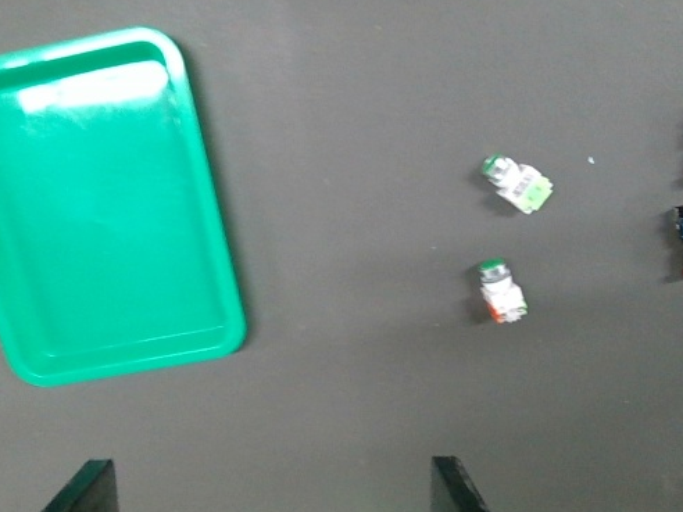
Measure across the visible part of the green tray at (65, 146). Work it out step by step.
Physical size ≈ 33.3 cm
Opposite edges: (40, 48), (117, 373)
Size in the image = √((117 - 40)² + (373 - 48)²) = 334 px
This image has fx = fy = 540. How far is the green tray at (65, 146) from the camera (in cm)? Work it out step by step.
Depth = focal length × physical size / size in the image = 540 × 33.3 / 334 = 53.8 cm
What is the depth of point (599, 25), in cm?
50.5
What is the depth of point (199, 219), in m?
0.562
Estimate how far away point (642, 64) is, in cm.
51.4
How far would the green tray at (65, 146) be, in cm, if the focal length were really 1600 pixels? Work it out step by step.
Depth = focal length × physical size / size in the image = 1600 × 33.3 / 334 = 159.5 cm
